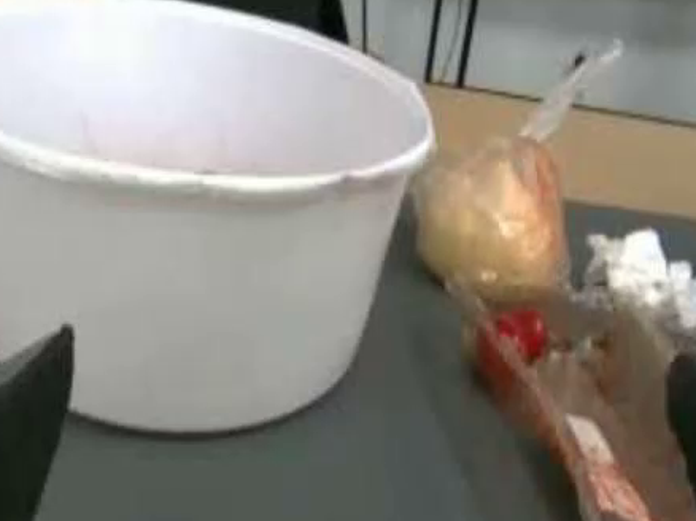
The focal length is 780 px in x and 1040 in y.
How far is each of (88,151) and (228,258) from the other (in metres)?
0.192

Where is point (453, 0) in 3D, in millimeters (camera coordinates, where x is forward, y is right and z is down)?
(2921, 376, -702)

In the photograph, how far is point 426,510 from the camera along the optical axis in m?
0.299

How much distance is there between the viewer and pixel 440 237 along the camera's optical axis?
0.441 m

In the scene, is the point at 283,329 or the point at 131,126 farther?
the point at 131,126

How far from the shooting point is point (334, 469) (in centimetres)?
30.9

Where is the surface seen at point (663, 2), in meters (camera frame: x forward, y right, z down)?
(3.232, 1.247, -0.762)

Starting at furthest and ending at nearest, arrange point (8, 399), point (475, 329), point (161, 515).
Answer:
point (475, 329) → point (161, 515) → point (8, 399)

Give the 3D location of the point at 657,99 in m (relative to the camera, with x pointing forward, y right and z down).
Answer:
(3.351, 1.279, -0.496)

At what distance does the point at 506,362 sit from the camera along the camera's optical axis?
350mm

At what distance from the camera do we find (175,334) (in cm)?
28.6

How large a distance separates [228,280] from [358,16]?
111.53 inches

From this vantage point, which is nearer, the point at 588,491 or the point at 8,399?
the point at 8,399

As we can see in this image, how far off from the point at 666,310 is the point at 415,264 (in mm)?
146

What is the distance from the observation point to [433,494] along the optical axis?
0.307 metres

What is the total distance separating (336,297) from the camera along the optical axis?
0.315 metres

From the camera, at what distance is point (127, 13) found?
0.437 m

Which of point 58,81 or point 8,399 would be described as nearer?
point 8,399

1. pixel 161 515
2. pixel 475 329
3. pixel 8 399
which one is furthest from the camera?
pixel 475 329

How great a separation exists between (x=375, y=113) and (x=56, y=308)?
0.607 ft

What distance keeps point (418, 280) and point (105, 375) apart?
0.209 meters

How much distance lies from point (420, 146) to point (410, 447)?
0.311ft

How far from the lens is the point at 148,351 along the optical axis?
28.8 centimetres
